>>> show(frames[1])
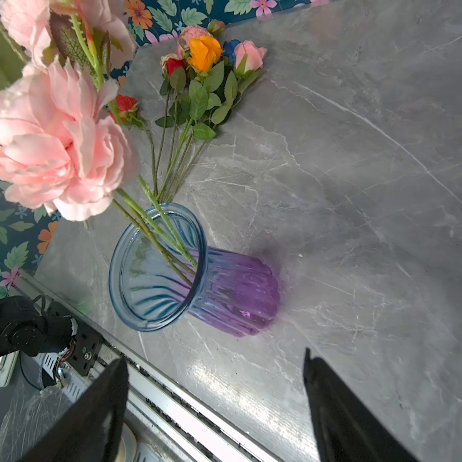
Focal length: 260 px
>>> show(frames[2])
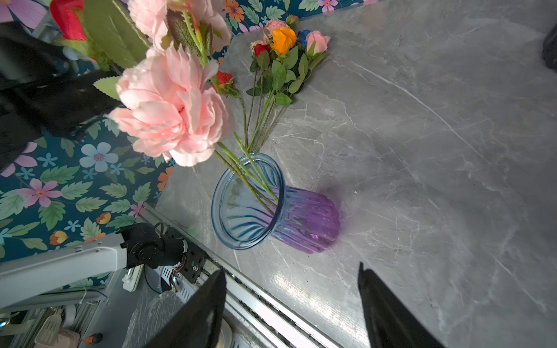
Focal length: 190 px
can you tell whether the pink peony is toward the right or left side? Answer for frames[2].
left
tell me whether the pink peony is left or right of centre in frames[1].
left
